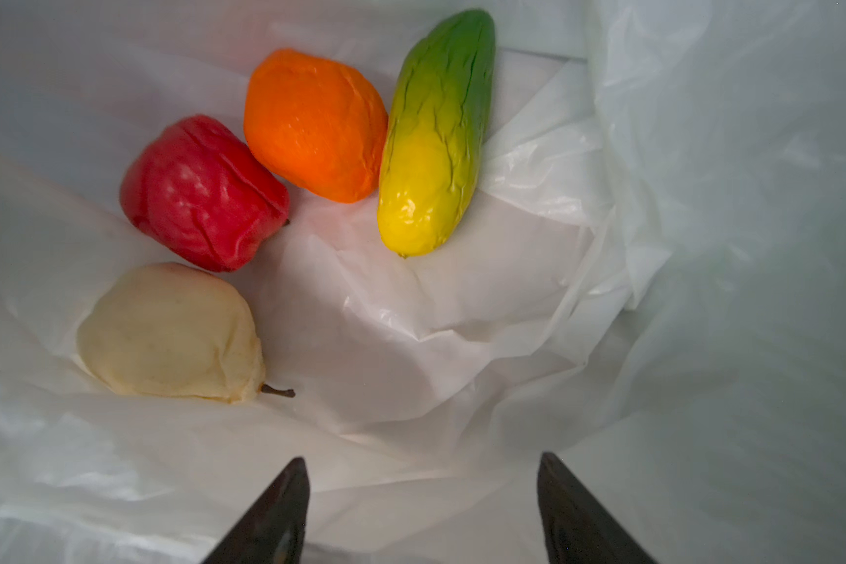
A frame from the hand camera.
Query: Advancing 5 centimetres: do the gripper fingertips pass the pale fruit located at (x=171, y=331)? Yes or no?
Result: no
Query: Versus the yellow-green mango located at (x=436, y=137), is the pale fruit located at (x=171, y=331) further right or further left in the image?
Result: left
Query: To place the yellow-green mango located at (x=436, y=137) at the pale fruit located at (x=171, y=331), would a person move it down or up in the picture?
Result: down
Query: Determine whether a 7 centimetres forward translation of the gripper leaves the fingertips short of the point level with the yellow-green mango located at (x=436, y=137). Yes or no?
Result: yes
